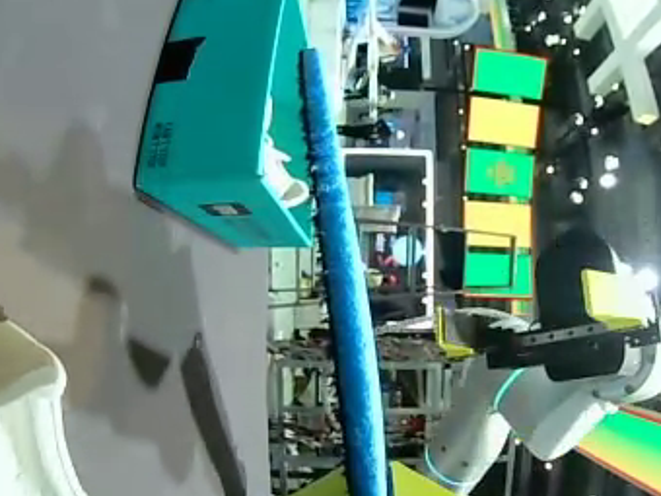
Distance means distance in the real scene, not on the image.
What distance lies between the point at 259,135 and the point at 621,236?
571.7 centimetres

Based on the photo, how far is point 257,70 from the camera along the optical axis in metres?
0.402

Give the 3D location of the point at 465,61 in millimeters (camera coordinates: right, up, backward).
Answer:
(2139, 3272, -6265)

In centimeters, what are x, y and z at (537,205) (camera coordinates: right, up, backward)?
(362.1, 86.8, -665.7)

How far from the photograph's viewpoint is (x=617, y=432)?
3472mm

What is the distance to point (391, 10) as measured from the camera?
5.227 m

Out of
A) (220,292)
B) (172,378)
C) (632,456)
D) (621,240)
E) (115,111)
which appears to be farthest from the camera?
(621,240)

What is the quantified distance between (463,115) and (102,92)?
23.216 feet

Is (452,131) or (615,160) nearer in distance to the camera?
(615,160)

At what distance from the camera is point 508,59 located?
6.050 meters

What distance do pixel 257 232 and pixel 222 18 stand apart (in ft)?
1.026

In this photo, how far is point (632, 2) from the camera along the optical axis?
3.598 meters

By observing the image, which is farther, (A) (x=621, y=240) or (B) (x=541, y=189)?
(B) (x=541, y=189)

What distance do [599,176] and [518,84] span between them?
2212 mm

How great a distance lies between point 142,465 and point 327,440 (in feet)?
7.336

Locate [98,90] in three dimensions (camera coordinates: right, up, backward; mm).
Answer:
(-214, 149, -312)

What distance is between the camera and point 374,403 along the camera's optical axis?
0.064 metres

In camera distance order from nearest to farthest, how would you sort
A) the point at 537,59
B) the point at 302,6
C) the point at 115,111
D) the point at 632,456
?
the point at 115,111 < the point at 302,6 < the point at 632,456 < the point at 537,59

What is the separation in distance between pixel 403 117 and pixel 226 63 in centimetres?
672.0

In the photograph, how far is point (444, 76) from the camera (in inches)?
259.38

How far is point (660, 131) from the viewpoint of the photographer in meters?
3.780

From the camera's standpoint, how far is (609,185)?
484.6cm

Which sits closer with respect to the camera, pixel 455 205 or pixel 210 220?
pixel 210 220
